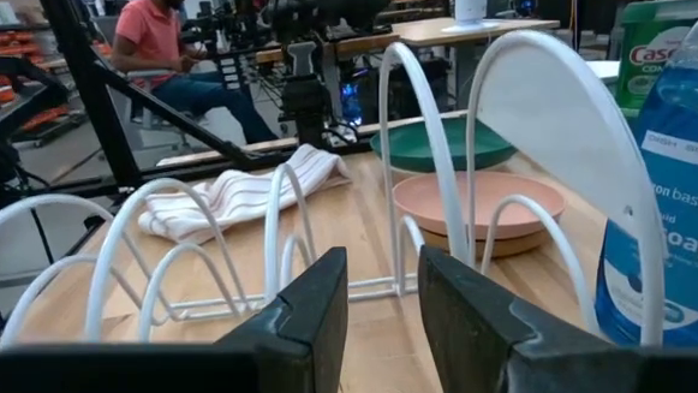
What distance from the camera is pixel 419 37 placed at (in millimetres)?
2098

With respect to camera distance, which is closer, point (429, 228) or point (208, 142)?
point (429, 228)

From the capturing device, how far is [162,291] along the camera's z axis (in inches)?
17.07

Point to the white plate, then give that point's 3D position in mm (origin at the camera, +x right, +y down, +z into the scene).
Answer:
[554,130], at (89, -29, 168)

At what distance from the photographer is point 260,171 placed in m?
0.770

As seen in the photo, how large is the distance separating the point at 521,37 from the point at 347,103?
3026 mm

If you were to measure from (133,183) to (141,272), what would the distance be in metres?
0.333

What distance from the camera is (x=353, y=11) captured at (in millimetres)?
571

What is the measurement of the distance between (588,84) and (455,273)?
0.093 m

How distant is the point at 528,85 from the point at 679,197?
0.136 meters

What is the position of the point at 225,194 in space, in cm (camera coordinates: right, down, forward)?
(-18.3, -0.4, 57.5)

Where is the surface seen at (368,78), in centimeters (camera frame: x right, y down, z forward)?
(14.8, -91.5, 303.5)

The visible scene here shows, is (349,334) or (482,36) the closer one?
(349,334)

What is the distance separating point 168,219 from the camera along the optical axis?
532 millimetres

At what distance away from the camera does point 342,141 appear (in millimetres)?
788

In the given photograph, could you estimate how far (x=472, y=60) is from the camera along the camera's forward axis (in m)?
2.316

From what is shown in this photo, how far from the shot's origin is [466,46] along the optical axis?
2.271 m

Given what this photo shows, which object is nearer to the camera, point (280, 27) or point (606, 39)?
point (280, 27)
